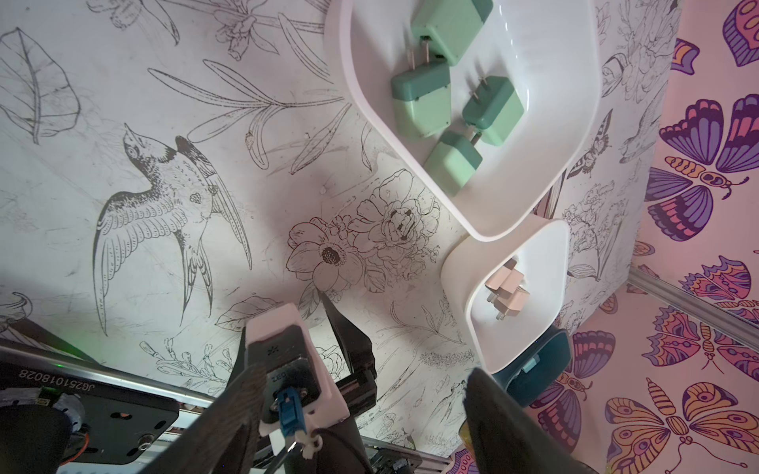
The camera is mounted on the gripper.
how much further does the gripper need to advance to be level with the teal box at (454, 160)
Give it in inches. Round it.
7 inches in the pointing direction.
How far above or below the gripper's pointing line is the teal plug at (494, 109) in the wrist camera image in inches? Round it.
About 3 inches up.
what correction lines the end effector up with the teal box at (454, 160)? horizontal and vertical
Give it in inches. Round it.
Approximately 3 inches to the right and 1 inch up.
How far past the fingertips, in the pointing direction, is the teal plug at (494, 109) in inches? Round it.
Around 8 inches forward.
